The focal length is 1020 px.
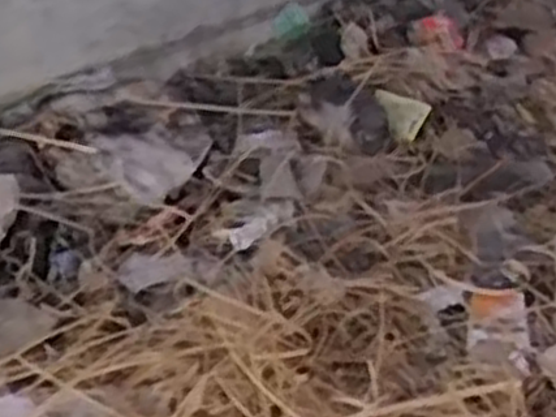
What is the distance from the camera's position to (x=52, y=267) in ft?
3.765

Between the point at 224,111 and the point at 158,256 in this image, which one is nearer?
the point at 158,256

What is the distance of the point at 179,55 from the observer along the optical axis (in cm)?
144.6

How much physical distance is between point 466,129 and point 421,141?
0.275 feet

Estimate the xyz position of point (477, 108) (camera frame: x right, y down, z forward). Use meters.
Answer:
(0.286, -0.143, 1.450)

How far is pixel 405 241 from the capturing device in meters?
1.194

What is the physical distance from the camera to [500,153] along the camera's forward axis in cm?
137.8

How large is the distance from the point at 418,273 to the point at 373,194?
0.176m

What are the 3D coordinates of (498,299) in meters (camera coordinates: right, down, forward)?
(0.238, 0.098, 1.092)

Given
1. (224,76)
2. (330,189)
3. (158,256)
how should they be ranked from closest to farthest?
(158,256), (330,189), (224,76)

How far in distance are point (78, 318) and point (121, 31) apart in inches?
18.38

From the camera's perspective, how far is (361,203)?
4.122 feet

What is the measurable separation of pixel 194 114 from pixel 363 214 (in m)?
0.282

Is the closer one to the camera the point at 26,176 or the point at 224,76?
the point at 26,176

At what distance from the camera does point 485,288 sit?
110.8cm

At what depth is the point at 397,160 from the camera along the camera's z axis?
1.335 metres

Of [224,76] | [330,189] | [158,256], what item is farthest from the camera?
[224,76]

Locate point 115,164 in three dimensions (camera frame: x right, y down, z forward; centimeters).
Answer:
(-18.6, -5.0, 120.5)

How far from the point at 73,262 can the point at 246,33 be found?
486mm

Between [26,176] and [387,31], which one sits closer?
[26,176]

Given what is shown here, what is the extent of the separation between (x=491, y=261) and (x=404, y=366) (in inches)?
9.01

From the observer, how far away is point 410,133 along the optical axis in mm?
1371

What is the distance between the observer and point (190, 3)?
1.423m
